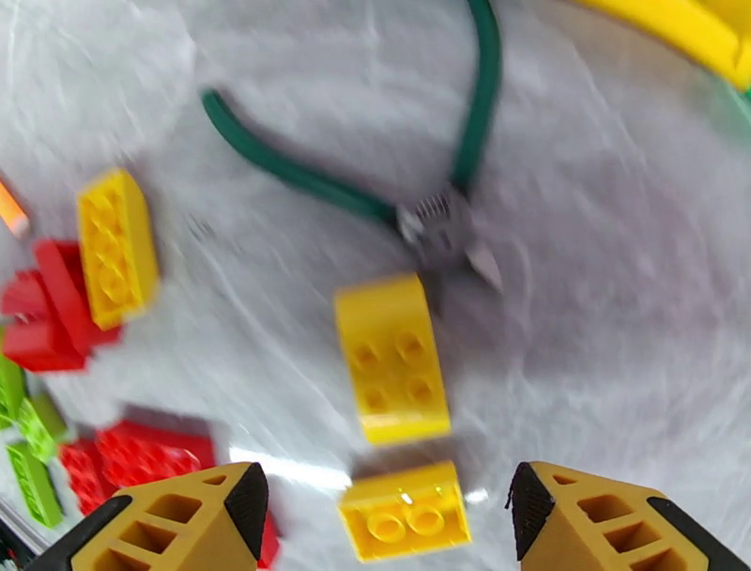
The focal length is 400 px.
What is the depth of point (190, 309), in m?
0.161
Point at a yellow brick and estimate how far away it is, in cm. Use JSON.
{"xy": [118, 253], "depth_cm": 14.0}
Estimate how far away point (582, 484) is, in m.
0.073
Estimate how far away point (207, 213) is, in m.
0.159
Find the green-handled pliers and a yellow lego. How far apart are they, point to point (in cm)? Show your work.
Green-handled pliers: at (434, 224), depth ≈ 14.2 cm
Yellow lego: at (384, 324), depth ≈ 13.6 cm
Gap in the image plane ≈ 4.0 cm
Depth gap = 14.2 − 13.6 = 0.6 cm
Distance = √(gap in the image plane² + depth gap²) = √(4.0² + 0.6²) = 4.0 cm
